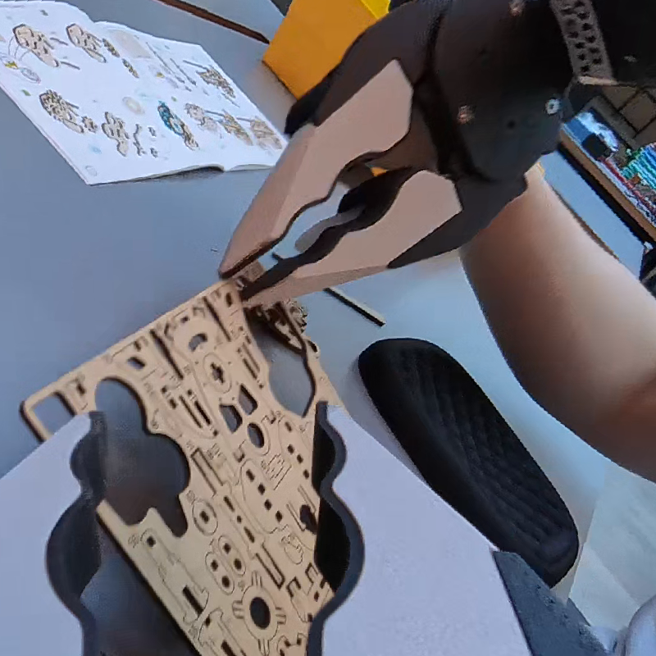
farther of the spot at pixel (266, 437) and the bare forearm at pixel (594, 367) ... The bare forearm at pixel (594, 367).
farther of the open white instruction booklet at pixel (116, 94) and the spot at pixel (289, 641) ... The open white instruction booklet at pixel (116, 94).
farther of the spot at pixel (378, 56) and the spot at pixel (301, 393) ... The spot at pixel (301, 393).
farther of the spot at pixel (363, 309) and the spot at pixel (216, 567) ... The spot at pixel (363, 309).
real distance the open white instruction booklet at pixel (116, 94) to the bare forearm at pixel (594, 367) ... 36.1 cm.
